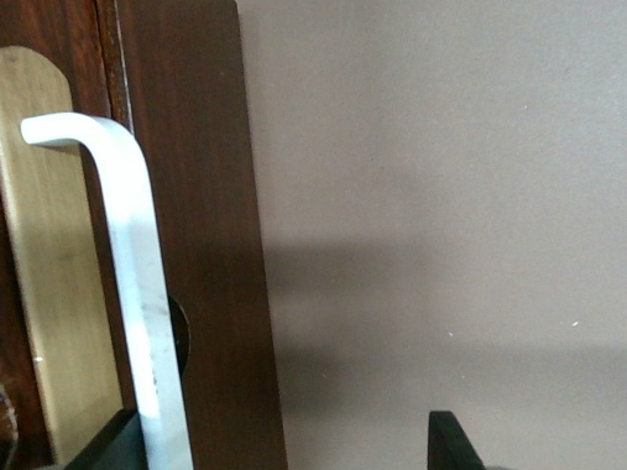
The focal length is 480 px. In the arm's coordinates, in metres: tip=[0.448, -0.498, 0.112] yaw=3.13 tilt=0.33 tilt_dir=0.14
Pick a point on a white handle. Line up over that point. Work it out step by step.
White handle: at (118, 155)
Where the gripper would land: (366, 335)
Error right in the picture ≈ -0.034 m
Error up in the picture ≈ 0.095 m
Picture right, in the arm's axes = (cos(yaw), sin(yaw)) = (cos(3.13), sin(3.13)) = (-1.000, 0.012)
Picture up, in the arm's axes = (-sin(yaw), cos(yaw)) = (-0.012, -1.000)
Move = error right * picture right + error up * picture up = -0.034 * (-1.000, 0.012) + 0.095 * (-0.012, -1.000) = (0.033, -0.095) m
Goal = tip + move = (0.448, -0.498) + (0.033, -0.095) = (0.481, -0.593) m
Length of the move = sqrt(0.033^2 + (-0.095)^2) = 0.101 m
Lined up before the move (within 0.02 m)? 0.101 >= 0.02, so no
